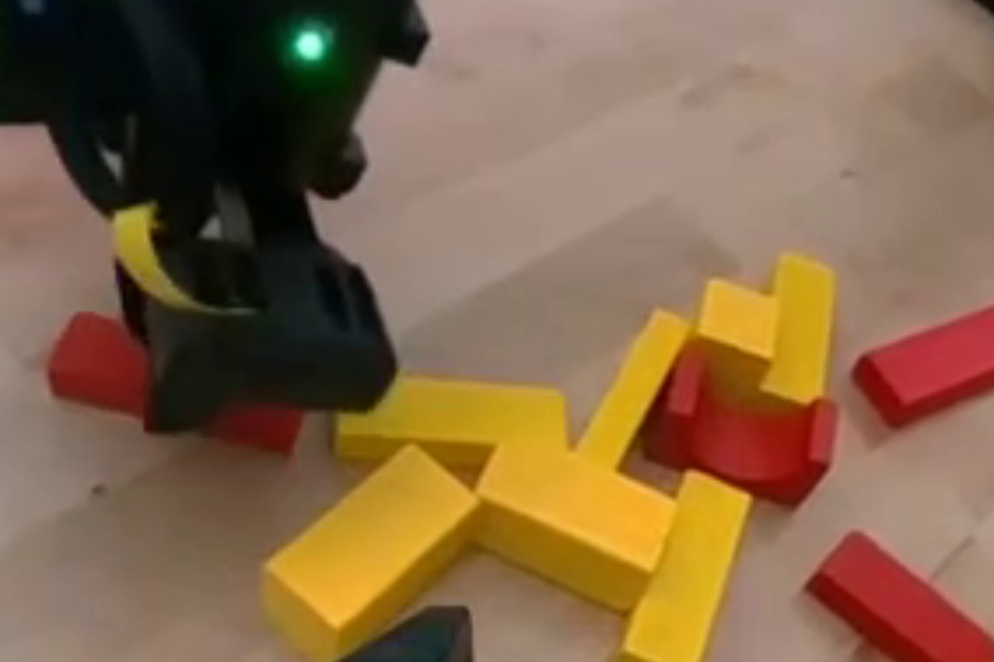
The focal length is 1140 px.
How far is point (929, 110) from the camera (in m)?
0.57
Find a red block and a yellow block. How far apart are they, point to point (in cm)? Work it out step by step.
Red block: at (974, 355), depth ≈ 46.0 cm
Yellow block: at (358, 565), depth ≈ 32.1 cm
Difference across the image ≈ 22.9 cm
Depth difference = 46.0 - 32.1 = 13.9 cm
Distance = sqrt(difference across the image^2 + depth difference^2) = sqrt(22.9^2 + 13.9^2) = 26.8 cm
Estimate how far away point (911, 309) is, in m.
0.48
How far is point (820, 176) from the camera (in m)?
0.52
